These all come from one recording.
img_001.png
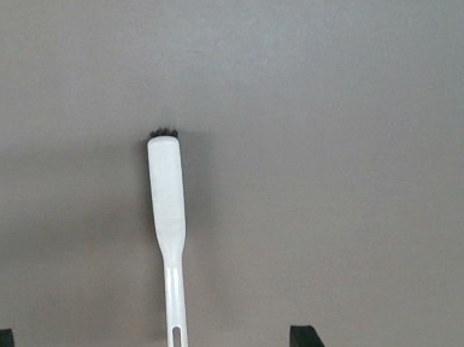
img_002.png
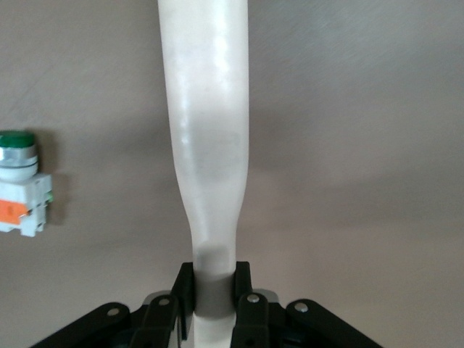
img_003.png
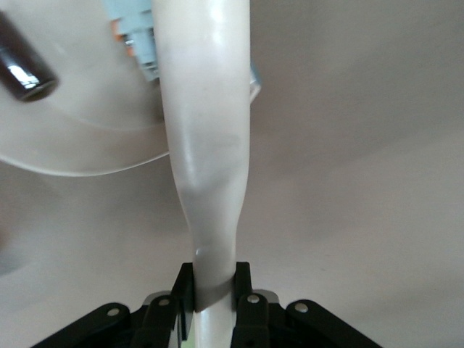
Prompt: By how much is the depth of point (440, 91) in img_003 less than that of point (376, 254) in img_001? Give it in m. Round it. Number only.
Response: 0.47

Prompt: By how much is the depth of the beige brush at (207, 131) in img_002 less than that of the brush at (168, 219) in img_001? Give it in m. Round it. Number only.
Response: 0.45

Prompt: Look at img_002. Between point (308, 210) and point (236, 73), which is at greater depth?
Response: point (308, 210)

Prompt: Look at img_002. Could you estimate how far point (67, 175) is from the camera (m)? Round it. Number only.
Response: 0.22

